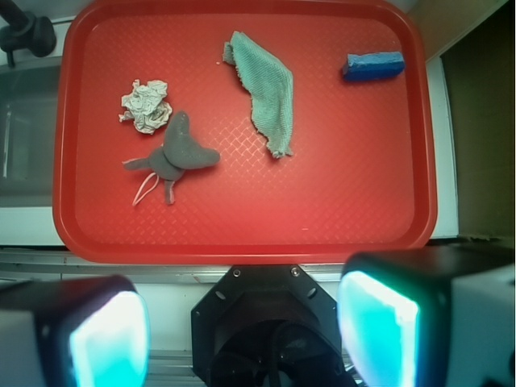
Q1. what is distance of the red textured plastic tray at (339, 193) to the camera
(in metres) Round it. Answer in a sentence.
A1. The red textured plastic tray at (339, 193) appears at a camera distance of 0.29 m.

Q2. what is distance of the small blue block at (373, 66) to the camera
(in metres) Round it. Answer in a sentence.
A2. The small blue block at (373, 66) appears at a camera distance of 0.27 m.

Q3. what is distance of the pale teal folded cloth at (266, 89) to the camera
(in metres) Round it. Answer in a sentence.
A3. The pale teal folded cloth at (266, 89) appears at a camera distance of 0.27 m.

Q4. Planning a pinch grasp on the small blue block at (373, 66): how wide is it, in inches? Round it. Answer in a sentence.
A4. The width of the small blue block at (373, 66) is 1 in.

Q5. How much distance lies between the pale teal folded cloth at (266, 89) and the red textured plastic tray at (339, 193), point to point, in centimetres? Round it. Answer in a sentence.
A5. The Euclidean distance from the pale teal folded cloth at (266, 89) to the red textured plastic tray at (339, 193) measures 13 cm.

